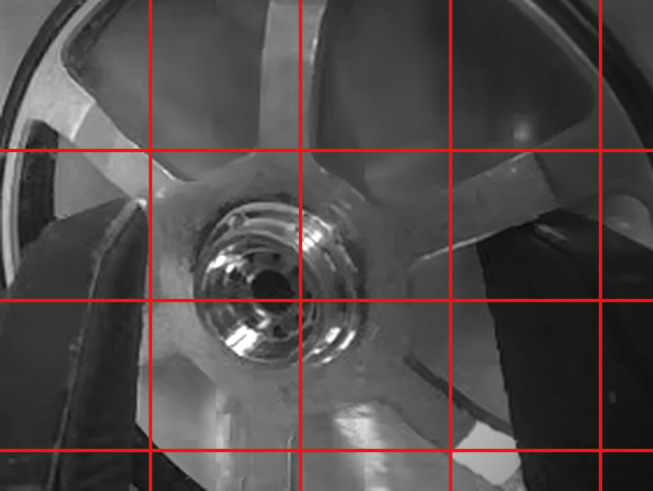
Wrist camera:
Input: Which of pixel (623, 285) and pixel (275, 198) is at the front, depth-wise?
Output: I'd say pixel (623, 285).
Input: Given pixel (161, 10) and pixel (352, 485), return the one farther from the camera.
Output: Pixel (352, 485) sits farther back.
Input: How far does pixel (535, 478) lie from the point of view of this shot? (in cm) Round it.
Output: Depth: 9 centimetres.
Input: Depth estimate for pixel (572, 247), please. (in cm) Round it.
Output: Roughly 9 centimetres from the viewpoint.
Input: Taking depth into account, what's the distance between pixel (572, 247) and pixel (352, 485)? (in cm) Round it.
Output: Straight line: 6 centimetres.
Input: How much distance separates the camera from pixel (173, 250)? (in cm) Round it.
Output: Approximately 11 centimetres.
